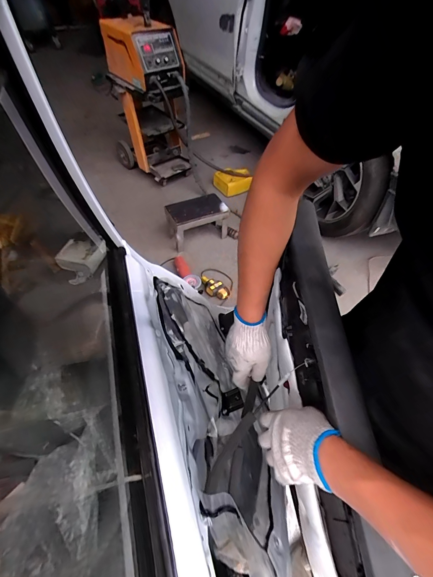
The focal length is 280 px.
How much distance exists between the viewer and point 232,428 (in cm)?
66.3

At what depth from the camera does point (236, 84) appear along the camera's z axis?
2.10 metres

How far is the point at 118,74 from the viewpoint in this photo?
1.64 metres

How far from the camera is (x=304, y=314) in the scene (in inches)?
18.50

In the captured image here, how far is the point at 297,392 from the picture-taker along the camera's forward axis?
0.51 metres

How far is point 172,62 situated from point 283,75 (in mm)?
867

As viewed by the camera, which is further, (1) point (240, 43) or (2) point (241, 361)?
(1) point (240, 43)

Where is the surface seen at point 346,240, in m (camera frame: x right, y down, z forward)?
(0.762, -0.278, 1.653)

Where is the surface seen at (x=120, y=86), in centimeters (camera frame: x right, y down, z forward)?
(-58.9, -123.8, 172.9)

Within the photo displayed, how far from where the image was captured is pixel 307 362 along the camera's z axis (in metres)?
0.48

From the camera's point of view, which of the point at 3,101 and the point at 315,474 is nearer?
the point at 315,474

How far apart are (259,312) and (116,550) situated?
0.36 m

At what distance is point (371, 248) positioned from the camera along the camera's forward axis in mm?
1653

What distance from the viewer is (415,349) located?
258 millimetres

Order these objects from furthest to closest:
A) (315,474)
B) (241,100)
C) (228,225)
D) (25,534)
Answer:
(241,100)
(228,225)
(315,474)
(25,534)

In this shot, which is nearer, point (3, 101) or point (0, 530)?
point (0, 530)

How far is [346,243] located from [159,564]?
5.499 ft

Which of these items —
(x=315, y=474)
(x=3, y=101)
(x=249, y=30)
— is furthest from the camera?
(x=249, y=30)

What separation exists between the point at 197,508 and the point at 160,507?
115mm

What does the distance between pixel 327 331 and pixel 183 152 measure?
203.9 centimetres

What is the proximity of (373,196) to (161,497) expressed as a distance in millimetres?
1504

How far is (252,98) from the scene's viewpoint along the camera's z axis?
216.6cm

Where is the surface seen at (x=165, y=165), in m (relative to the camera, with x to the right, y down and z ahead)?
(-0.365, -0.878, 2.007)
